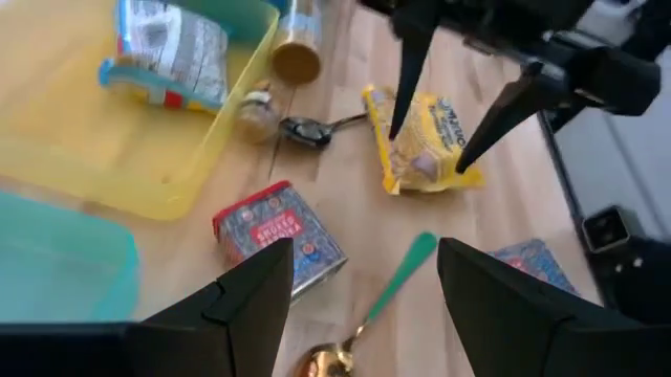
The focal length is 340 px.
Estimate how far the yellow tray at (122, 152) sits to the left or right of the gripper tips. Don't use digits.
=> twenty centimetres left
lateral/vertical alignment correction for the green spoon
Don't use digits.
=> two centimetres left, then fourteen centimetres down
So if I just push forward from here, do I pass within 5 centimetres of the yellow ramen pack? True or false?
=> false
